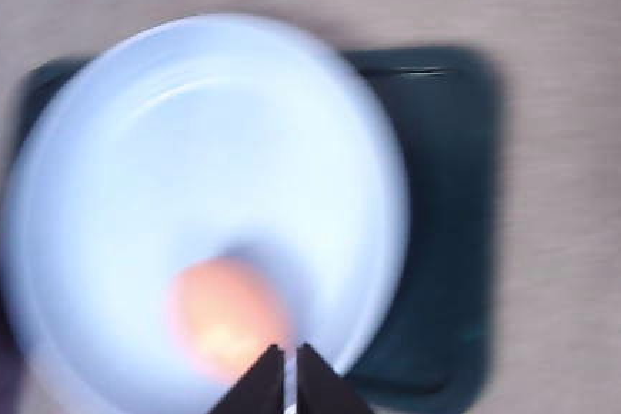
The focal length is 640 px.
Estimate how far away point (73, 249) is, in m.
0.339
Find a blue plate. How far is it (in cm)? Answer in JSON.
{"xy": [147, 196], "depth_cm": 33.5}
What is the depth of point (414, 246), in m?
0.286
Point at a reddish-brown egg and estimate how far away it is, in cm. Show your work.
Pixel: (224, 316)
Opposite edges: (181, 343), (272, 285)
Apparent size = √((272 − 181)² + (343 − 285)²) = 108 px
Physical size ≈ 4.8 cm
Depth = focal length × physical size / apparent size = 640 × 4.8 / 108 = 28.4 cm
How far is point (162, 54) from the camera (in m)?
0.326
